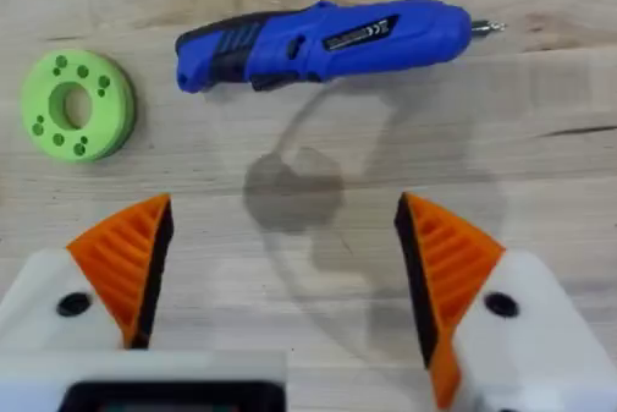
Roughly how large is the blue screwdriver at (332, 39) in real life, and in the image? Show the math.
Real size ~ 19.5 cm
Opposite edges: (178, 63), (470, 18)
Apparent size = sqrt((470 - 178)**2 + (63 - 18)**2) = 295 px
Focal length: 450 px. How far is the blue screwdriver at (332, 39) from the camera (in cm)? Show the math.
Distance from the camera = focal length * real size / apparent size = 450 * 19.5 / 295 = 29.7 cm
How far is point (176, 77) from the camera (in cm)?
32.5
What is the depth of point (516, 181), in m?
0.33
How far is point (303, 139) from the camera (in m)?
0.35
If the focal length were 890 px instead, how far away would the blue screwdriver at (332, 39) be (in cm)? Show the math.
Distance from the camera = focal length * real size / apparent size = 890 * 19.5 / 295 = 58.8 cm
